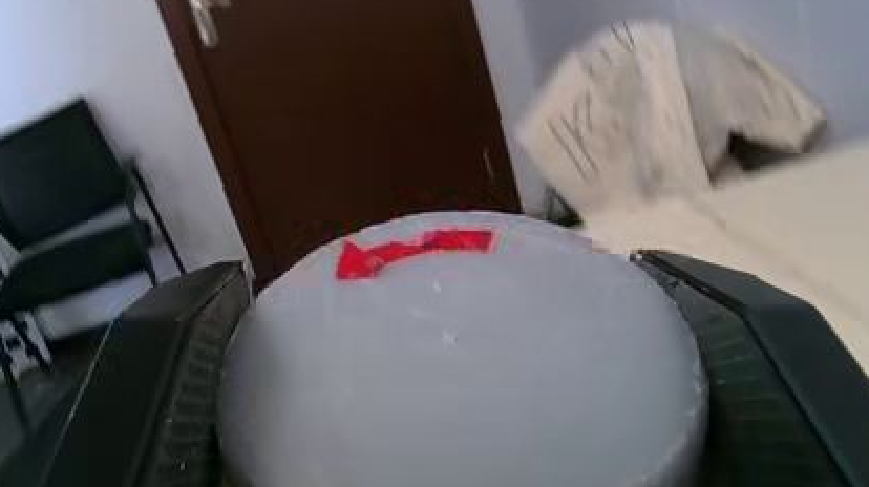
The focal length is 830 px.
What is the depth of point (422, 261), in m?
0.09
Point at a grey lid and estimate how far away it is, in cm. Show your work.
Location: (462, 431)
Endpoints: (219, 421), (704, 421)
Size in pixels = 704 - 219 = 485 px
Physical size ~ 4.6 cm
Distance = focal length * physical size / size in pixels = 830 * 4.6 / 485 = 7.9 cm
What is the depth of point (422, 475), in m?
0.07
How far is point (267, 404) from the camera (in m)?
0.08
